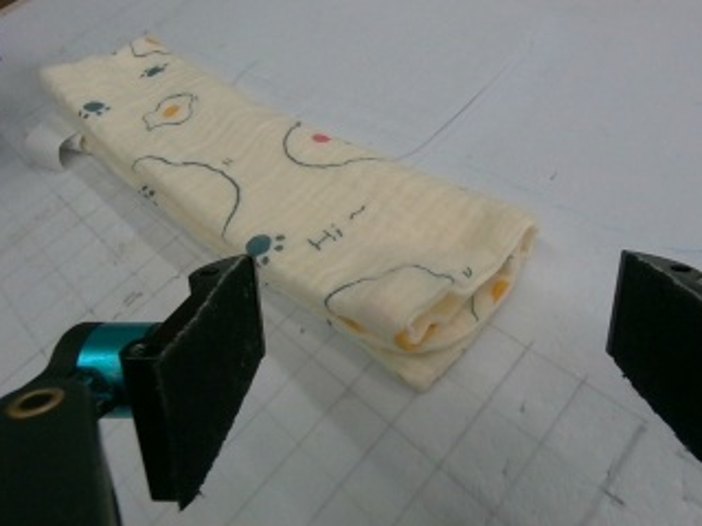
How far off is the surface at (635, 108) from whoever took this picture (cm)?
The distance from the camera to the surface at (635, 108) is 20.2 centimetres.
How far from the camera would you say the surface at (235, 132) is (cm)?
Seen from the camera, the surface at (235, 132) lies at a depth of 22.3 centimetres.
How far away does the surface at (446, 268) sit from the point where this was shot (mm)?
The estimated depth of the surface at (446, 268) from the camera is 143 millimetres.
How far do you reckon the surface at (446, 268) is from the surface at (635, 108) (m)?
A string stretched from the surface at (446, 268) to the surface at (635, 108) would measure 0.134 metres.
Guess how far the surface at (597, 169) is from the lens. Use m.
The depth of the surface at (597, 169) is 0.188 metres.
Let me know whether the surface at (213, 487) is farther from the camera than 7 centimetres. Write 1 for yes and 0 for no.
1
